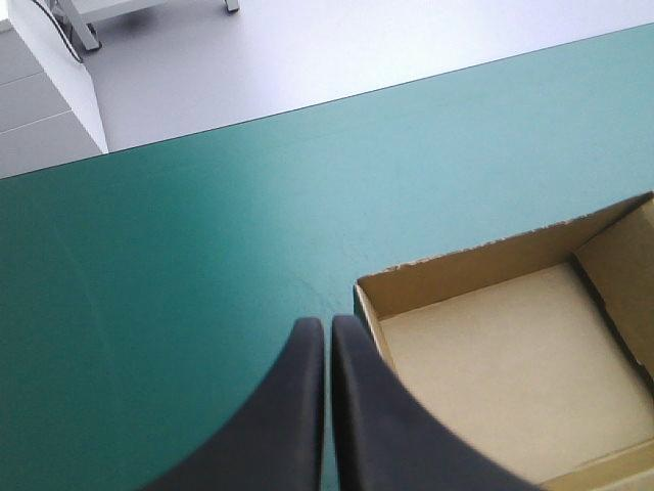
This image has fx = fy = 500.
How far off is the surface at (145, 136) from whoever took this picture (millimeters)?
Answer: approximately 1469 mm
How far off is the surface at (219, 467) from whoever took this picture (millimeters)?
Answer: approximately 63 mm
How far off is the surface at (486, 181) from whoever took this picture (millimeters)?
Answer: approximately 564 mm
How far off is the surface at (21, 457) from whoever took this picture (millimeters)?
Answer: approximately 451 mm
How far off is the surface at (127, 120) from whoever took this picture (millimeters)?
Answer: approximately 1502 mm
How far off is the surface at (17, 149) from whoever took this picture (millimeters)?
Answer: approximately 1170 mm
